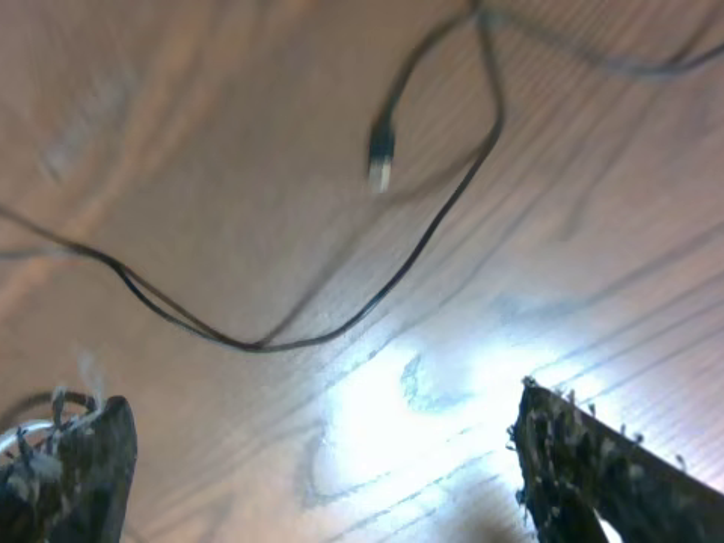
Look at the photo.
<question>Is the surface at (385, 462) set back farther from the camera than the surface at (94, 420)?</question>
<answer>yes</answer>
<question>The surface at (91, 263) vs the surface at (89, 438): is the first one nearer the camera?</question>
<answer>no</answer>
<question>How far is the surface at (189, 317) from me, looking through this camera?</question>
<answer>Looks like 28.8 cm.</answer>
